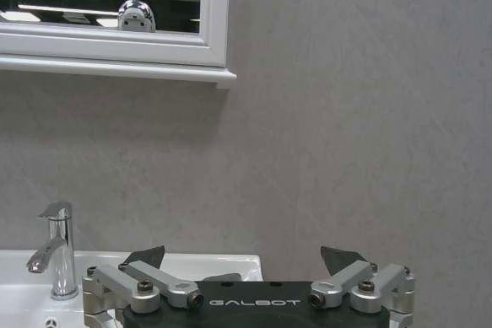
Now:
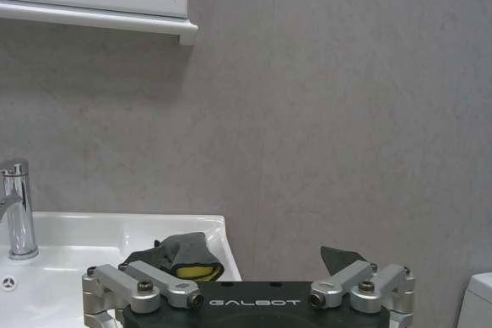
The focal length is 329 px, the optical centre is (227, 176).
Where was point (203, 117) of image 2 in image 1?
[239, 158]
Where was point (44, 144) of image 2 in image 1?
[85, 186]
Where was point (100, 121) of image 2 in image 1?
[138, 164]
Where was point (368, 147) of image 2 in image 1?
[406, 185]
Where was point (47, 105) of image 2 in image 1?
[90, 149]
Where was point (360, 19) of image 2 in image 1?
[395, 59]
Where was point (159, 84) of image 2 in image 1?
[195, 127]
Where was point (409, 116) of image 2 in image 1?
[449, 153]
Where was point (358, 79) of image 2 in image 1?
[394, 117]
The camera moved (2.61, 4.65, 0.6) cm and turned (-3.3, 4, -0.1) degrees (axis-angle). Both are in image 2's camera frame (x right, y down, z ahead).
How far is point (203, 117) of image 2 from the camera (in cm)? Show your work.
Match in image 1: (239, 158)
Lens distortion: small
Corrected for the turn = (239, 158) rotated by (3.3, -4, 0.1) degrees = (216, 139)
Parallax in y = 139 - 117 = 22 px
Pixels from centre = 139 - 176 = -37 px
Depth = (focal length * move down - pixels from centre * move ahead) / parallax = (329 * 4.65 - (-37) * 0.6) / 22 = (1529.85 - (-22.2)) / 22 = 1552.05 / 22 = 70.5 cm
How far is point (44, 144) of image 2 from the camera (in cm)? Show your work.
Match in image 1: (85, 186)
Lens distortion: small
Corrected for the turn = (85, 186) rotated by (3.3, -4, 0.1) degrees = (57, 167)
Parallax in y = 167 - 144 = 23 px
Pixels from centre = 167 - 176 = -9 px
Depth = (focal length * move down - pixels from centre * move ahead) / parallax = (329 * 4.65 - (-9) * 0.6) / 23 = (1529.85 - (-5.4)) / 23 = 1535.25 / 23 = 66.8 cm
